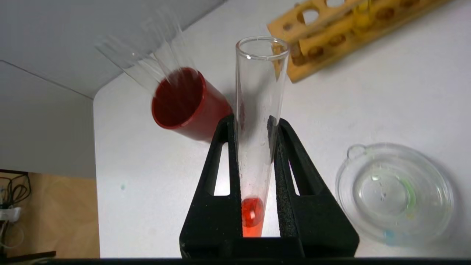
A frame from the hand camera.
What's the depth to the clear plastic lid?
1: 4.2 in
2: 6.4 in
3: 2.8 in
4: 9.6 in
4
